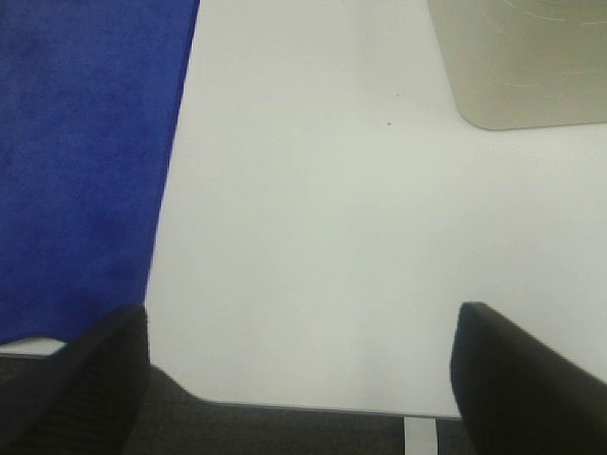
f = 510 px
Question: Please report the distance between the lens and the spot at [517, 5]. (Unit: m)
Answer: About 0.31m

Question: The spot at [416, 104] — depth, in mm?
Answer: About 438mm

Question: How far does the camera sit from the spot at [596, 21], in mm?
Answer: About 315mm

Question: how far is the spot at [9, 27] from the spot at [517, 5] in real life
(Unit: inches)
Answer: About 17in

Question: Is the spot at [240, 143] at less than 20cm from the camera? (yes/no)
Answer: No

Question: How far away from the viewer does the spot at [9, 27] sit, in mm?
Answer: About 472mm

